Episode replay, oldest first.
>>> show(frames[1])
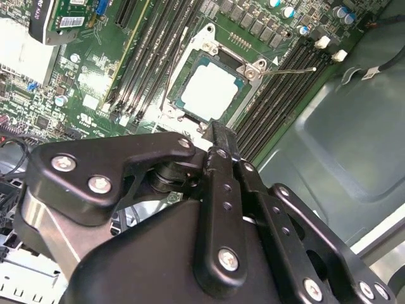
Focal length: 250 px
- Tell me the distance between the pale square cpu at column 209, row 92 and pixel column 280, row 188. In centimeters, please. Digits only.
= 14.1
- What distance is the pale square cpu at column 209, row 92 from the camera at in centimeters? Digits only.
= 23.7
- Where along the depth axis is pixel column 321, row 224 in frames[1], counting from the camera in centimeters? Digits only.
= 10.7
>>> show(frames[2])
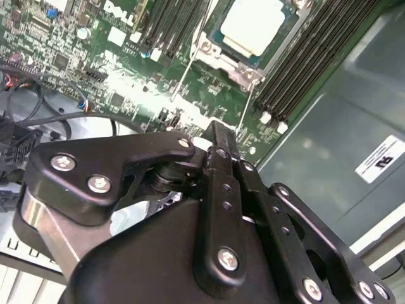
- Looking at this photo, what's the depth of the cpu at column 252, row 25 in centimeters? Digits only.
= 21.1
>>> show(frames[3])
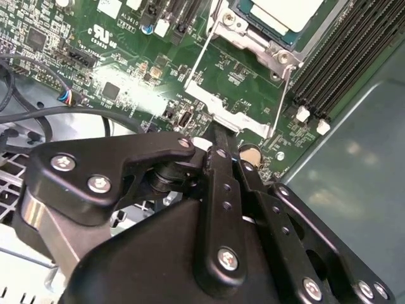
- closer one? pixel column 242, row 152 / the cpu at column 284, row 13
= cpu at column 284, row 13
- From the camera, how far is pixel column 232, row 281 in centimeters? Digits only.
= 5.7
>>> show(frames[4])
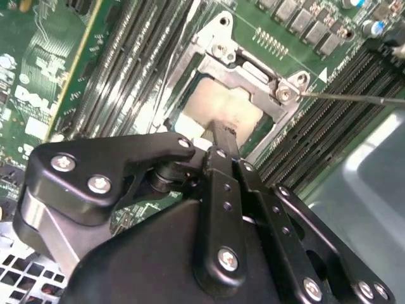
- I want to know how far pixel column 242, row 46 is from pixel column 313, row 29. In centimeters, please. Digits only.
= 3.8
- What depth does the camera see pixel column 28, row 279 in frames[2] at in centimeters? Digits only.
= 33.4
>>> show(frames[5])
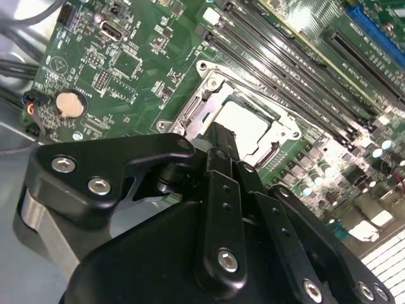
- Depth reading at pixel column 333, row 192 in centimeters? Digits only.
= 24.0
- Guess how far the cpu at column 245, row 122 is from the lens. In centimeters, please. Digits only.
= 19.4
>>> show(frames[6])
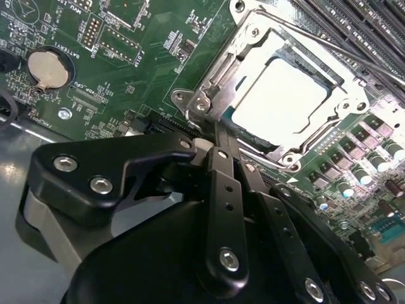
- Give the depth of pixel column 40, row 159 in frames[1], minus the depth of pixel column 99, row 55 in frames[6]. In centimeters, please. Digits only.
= -6.8
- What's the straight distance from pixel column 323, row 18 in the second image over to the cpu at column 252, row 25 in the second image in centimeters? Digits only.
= 6.4
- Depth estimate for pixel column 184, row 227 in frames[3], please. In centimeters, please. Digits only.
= 7.4
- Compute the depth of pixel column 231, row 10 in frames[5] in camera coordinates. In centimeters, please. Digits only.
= 15.6
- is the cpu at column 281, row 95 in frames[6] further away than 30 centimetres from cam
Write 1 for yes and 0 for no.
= 0
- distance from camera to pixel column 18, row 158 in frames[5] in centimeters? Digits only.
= 17.9
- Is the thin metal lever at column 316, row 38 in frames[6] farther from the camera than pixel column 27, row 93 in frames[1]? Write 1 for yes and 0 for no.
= 0
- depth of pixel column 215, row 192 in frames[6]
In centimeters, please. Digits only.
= 8.7
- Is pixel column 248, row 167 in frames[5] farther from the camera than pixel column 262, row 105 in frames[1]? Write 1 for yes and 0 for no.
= 0
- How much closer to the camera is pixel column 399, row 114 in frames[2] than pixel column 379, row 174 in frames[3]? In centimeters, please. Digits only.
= 2.5
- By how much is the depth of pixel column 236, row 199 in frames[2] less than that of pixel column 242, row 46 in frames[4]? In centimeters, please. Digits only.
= 5.2
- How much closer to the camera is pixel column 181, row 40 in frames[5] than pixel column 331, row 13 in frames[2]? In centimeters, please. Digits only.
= 3.9
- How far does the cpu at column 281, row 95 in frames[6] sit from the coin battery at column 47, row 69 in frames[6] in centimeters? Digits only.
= 12.7
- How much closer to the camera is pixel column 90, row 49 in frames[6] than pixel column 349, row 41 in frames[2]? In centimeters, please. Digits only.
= 9.2
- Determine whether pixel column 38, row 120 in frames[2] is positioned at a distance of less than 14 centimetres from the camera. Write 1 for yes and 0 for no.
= 0
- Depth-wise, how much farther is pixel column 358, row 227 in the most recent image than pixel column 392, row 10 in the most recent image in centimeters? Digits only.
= 9.7
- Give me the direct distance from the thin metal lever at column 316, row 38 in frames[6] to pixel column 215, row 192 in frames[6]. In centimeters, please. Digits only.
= 10.0
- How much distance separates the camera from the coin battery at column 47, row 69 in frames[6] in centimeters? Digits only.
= 13.2
